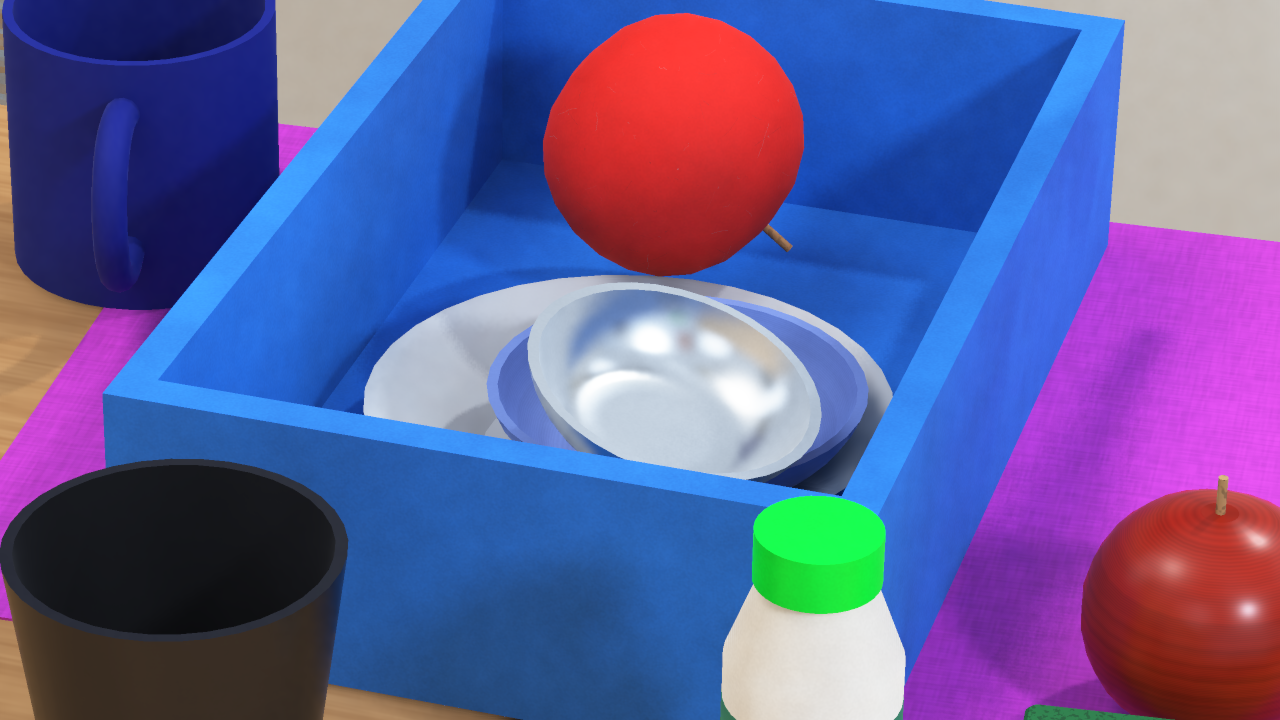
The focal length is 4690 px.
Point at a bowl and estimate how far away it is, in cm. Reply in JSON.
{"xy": [672, 382], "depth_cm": 125.3}
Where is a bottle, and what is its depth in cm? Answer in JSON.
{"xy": [815, 620], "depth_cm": 105.8}
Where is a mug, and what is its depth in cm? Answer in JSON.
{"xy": [136, 139], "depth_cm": 134.4}
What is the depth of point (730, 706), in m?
1.076
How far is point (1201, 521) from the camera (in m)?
1.163
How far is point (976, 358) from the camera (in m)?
1.230
